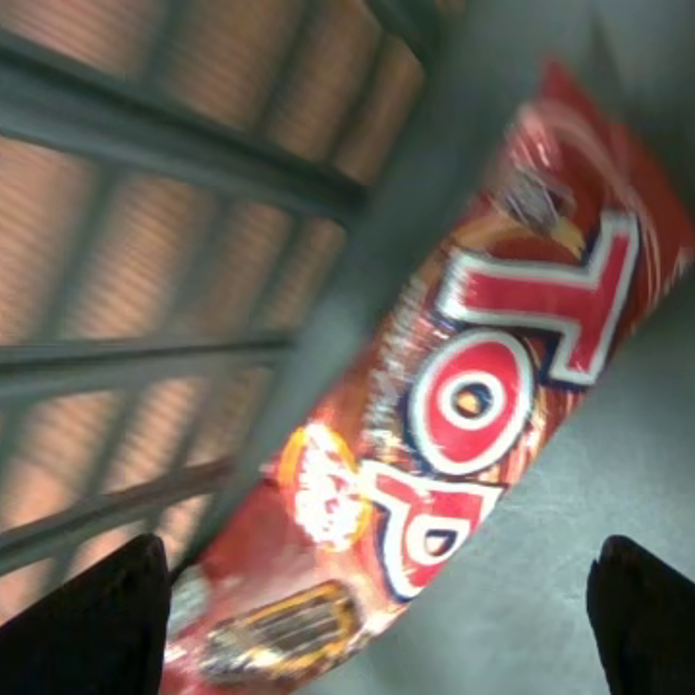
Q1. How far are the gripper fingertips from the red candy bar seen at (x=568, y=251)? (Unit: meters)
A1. 0.064

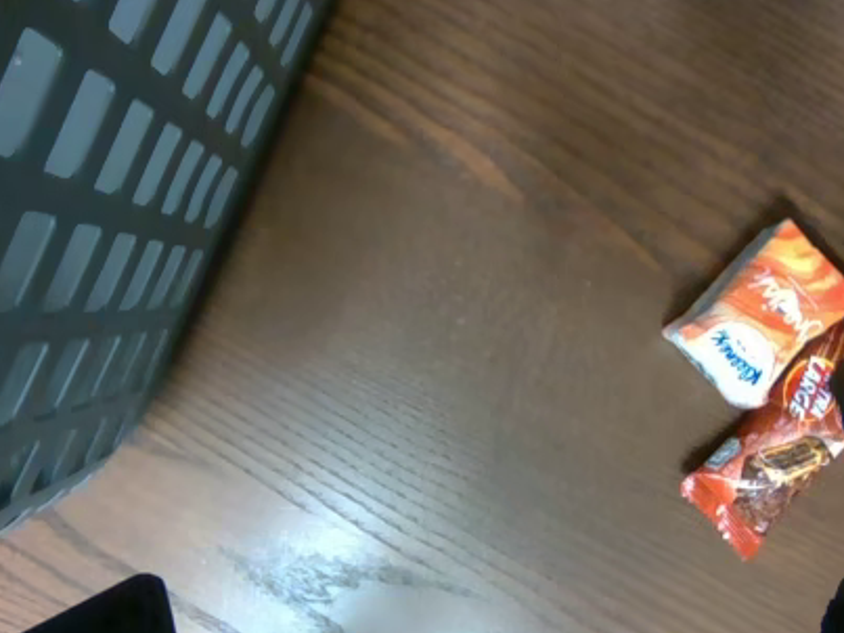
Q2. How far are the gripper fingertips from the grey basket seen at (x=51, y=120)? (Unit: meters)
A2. 0.144

